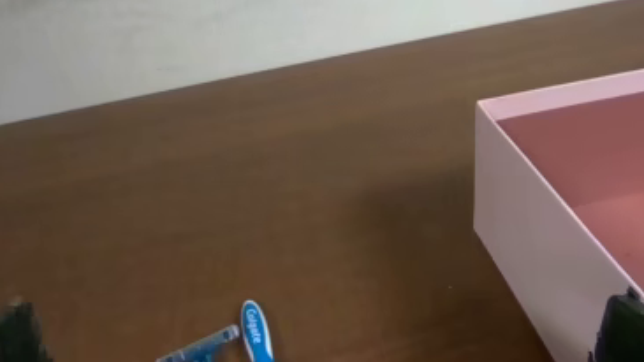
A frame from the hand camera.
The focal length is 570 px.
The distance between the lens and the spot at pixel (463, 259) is 13.8 in.
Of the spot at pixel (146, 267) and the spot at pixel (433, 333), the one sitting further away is the spot at pixel (146, 267).
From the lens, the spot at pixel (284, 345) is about 12.4 in away.
